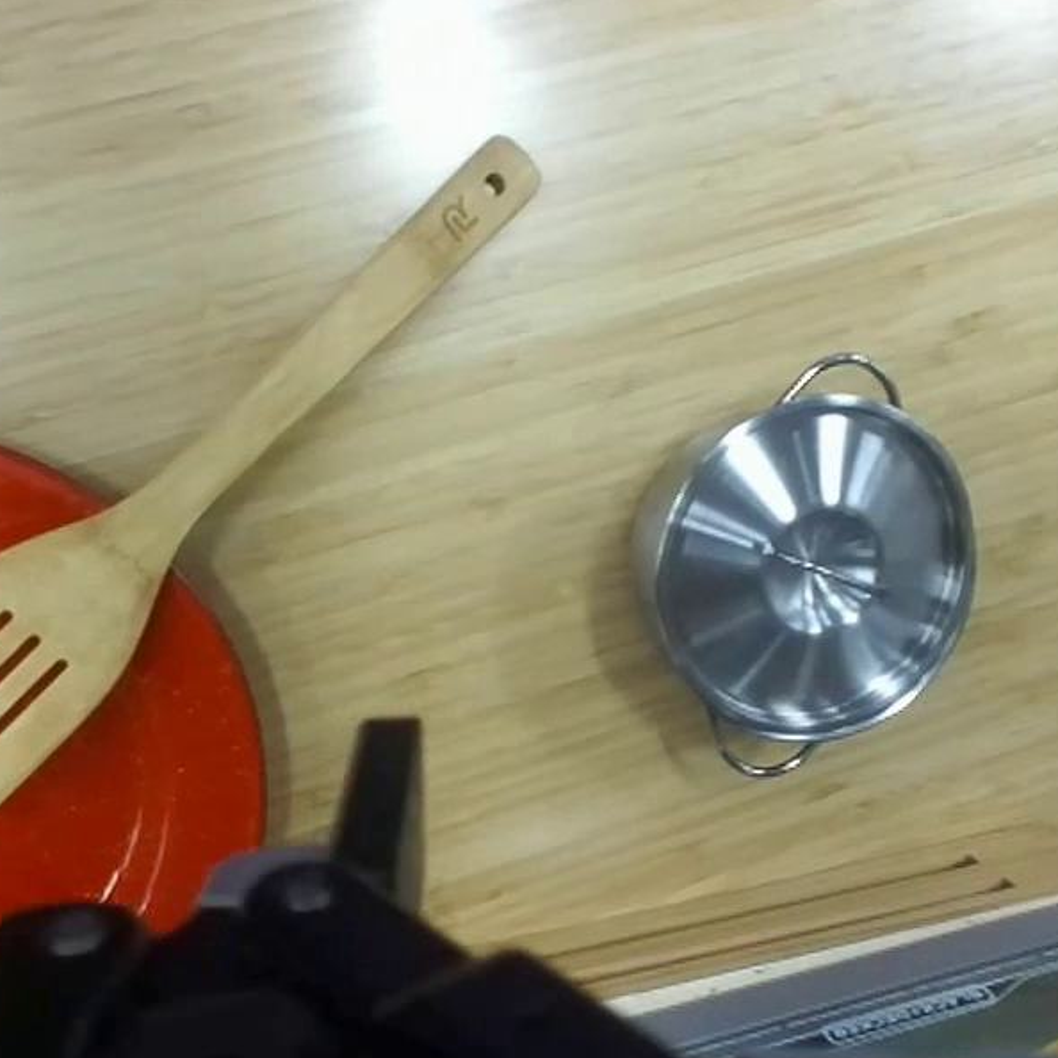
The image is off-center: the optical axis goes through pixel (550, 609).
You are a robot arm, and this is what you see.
(1) x, y, z in mm of the wooden handle relative to the camera (x right, y down, z forward)?
Solution: (-28, -134, 446)
